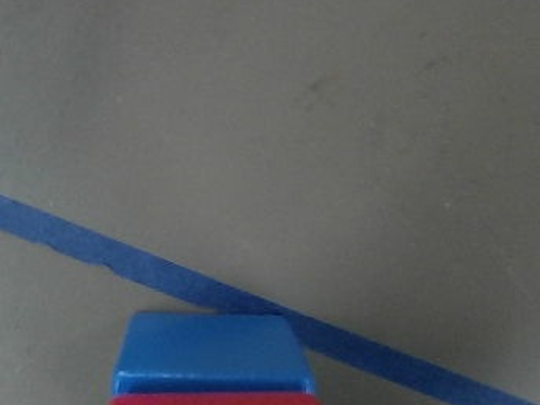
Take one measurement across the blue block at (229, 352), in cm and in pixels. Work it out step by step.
True size ≈ 4.8 cm
Opposite edges: (117, 354), (301, 351)
Apparent size = √((301 − 117)² + (354 − 351)²) = 184 px
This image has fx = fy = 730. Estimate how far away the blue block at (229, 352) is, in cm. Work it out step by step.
Distance = focal length × true size / apparent size = 730 × 4.8 / 184 = 19.0 cm
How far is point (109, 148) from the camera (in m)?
0.207
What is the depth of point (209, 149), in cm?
20.7
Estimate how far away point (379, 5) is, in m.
0.195
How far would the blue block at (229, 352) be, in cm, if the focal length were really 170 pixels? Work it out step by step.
Distance = focal length × true size / apparent size = 170 × 4.8 / 184 = 4.4 cm
